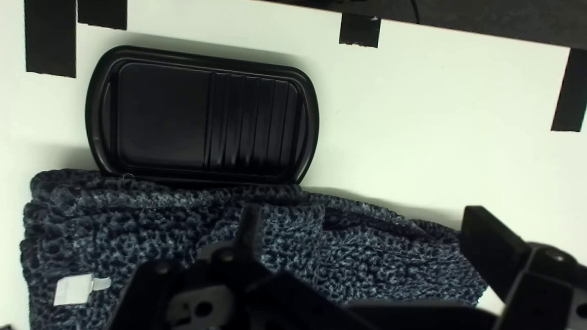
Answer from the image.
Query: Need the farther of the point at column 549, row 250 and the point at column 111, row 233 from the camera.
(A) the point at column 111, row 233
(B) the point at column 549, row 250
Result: (A) the point at column 111, row 233
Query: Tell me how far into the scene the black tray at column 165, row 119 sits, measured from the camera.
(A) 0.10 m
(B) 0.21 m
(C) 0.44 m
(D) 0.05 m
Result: (C) 0.44 m
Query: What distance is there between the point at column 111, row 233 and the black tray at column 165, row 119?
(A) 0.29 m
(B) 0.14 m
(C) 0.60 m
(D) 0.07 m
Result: (B) 0.14 m
